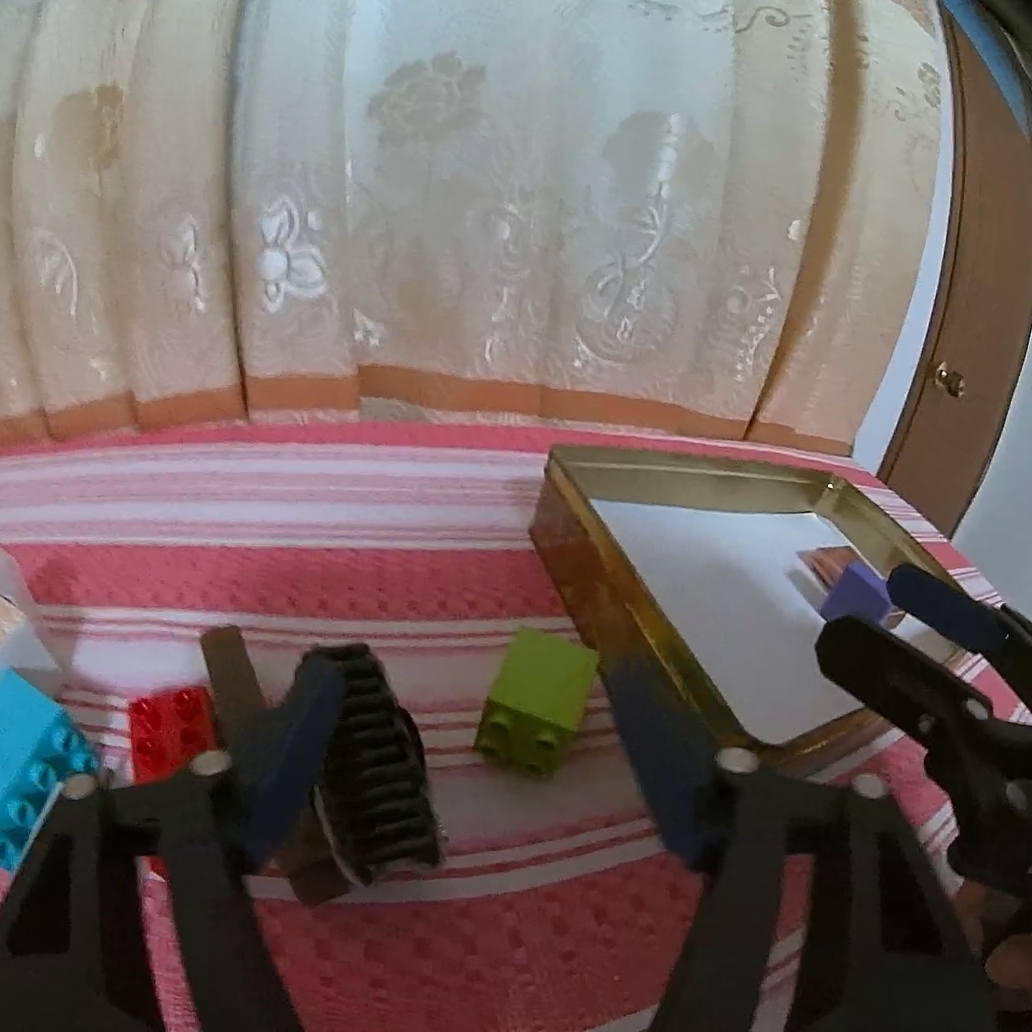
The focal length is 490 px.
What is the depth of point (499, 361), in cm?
37.9
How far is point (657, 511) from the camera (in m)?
0.307
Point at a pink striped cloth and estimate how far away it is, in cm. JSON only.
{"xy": [299, 535], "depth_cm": 25.2}
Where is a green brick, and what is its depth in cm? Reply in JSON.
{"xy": [535, 705], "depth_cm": 14.9}
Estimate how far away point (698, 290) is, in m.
0.365
